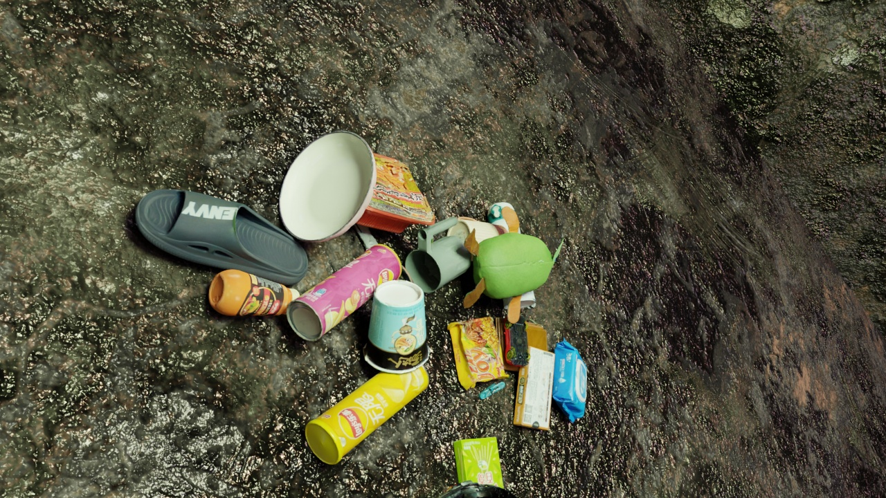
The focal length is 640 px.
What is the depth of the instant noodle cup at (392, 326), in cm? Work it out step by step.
Edges: (396, 279), (396, 373)
True span ≈ 15.1 cm
Span in the image = 373 - 279 = 94 px
Depth = focal length * true span / span in the image = 640 * 15.1 / 94 = 102.8 cm
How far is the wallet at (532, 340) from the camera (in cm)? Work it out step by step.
Edges: (505, 319), (505, 369)
True span ≈ 10.3 cm
Span in the image = 369 - 319 = 50 px
Depth = focal length * true span / span in the image = 640 * 10.3 / 50 = 131.8 cm
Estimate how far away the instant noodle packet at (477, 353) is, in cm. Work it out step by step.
Edges: (469, 319), (484, 382)
True span ≈ 12.1 cm
Span in the image = sqrt((484 - 469)^2 + (382 - 319)^2) = 65 px
Depth = focal length * true span / span in the image = 640 * 12.1 / 65 = 119.1 cm
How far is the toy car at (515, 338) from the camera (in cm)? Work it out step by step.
Edges: (520, 315), (524, 366)
True span ≈ 10.0 cm
Span in the image = sqrt((524 - 520)^2 + (366 - 315)^2) = 51 px
Depth = focal length * true span / span in the image = 640 * 10.0 / 51 = 125.5 cm
